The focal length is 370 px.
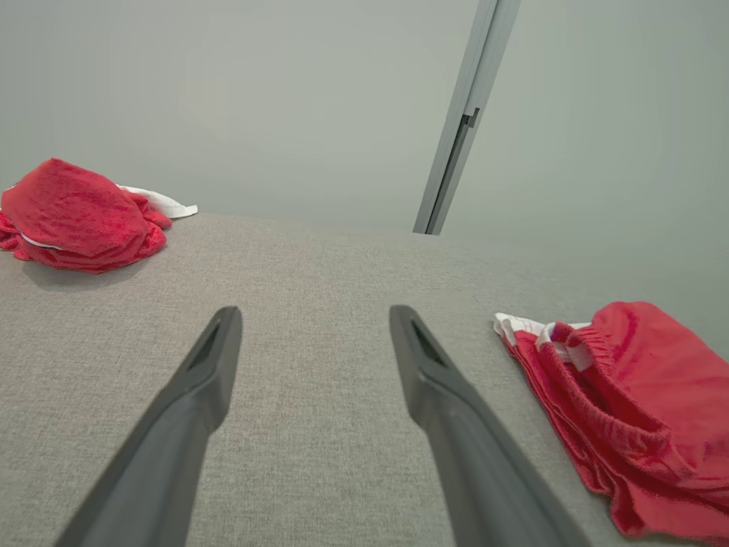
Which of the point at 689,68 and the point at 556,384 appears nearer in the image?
the point at 556,384

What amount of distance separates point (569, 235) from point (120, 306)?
89.0 cm

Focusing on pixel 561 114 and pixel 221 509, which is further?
pixel 561 114

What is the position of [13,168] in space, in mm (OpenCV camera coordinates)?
(-647, -195, 612)

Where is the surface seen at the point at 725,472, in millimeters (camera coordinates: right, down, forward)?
(184, 102, 203)

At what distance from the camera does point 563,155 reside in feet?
2.548

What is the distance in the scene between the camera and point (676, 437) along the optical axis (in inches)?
8.32

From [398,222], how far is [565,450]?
23.70 inches

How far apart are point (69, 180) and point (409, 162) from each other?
1.965ft

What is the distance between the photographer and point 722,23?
0.675m

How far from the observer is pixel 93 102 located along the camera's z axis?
0.583 metres

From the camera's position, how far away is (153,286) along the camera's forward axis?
11.29 inches

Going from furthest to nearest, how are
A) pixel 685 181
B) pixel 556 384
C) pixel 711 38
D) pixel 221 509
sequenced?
pixel 685 181
pixel 711 38
pixel 556 384
pixel 221 509

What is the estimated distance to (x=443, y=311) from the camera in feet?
1.077

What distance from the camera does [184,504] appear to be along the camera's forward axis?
63 millimetres

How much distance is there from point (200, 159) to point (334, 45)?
0.308 metres

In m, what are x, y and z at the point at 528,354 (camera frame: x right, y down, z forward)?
(0.114, 0.057, 0.280)

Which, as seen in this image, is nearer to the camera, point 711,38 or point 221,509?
point 221,509

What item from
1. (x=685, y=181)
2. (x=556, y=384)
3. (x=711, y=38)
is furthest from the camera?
(x=685, y=181)

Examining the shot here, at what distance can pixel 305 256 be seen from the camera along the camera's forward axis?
374 millimetres

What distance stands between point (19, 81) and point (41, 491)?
71.1 centimetres

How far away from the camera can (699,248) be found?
3.077 feet

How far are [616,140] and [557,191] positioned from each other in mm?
138
